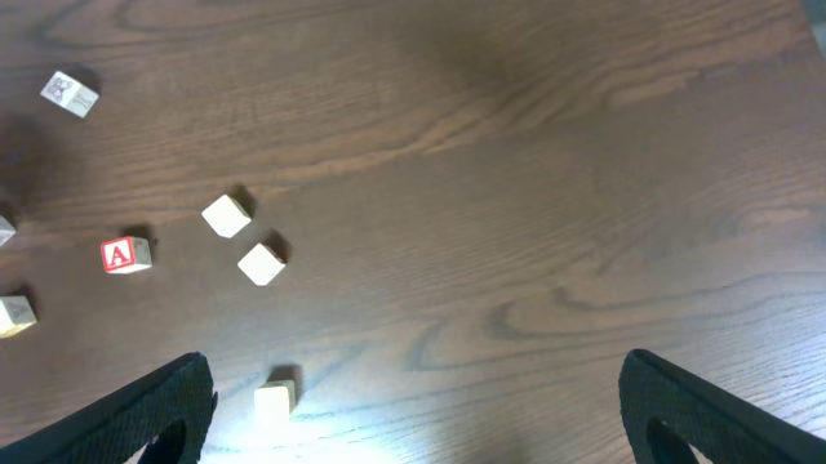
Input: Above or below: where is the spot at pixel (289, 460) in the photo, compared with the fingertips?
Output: below
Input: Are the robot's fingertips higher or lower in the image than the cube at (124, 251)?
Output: lower
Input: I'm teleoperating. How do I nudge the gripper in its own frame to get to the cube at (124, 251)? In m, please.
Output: left: 0.283 metres, down: 0.119 metres, forward: 0.291 metres
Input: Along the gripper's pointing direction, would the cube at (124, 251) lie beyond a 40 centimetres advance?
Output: no
